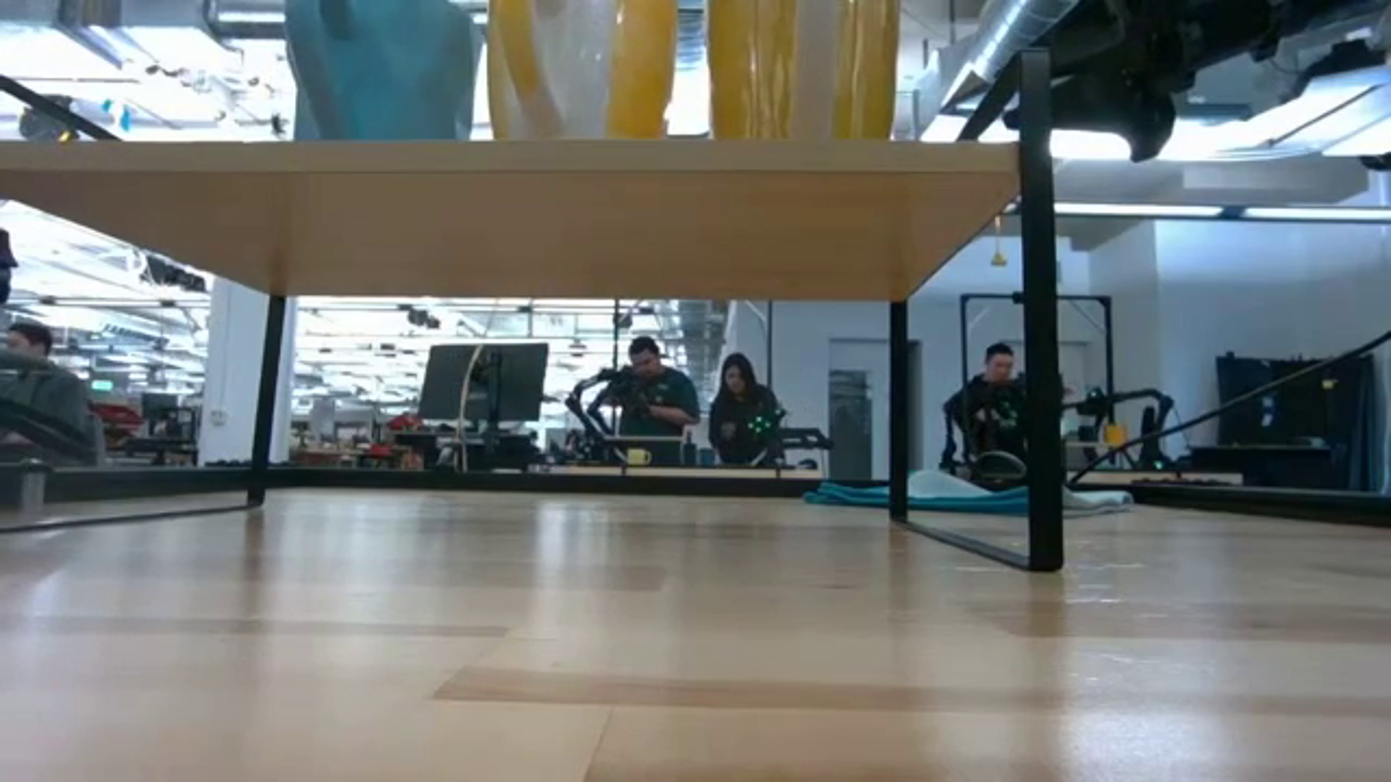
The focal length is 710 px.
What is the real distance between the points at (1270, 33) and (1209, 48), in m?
0.03
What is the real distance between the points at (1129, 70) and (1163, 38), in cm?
3.8
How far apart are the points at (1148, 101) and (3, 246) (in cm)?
72.0
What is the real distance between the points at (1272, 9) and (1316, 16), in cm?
3.4
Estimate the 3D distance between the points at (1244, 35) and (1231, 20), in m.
0.01
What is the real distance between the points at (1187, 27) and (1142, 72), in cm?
5.6
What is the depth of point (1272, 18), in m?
0.39
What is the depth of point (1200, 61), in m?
0.42
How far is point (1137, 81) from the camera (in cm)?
46.6
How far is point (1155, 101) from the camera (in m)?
0.48
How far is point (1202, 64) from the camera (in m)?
0.42
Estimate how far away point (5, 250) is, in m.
0.41
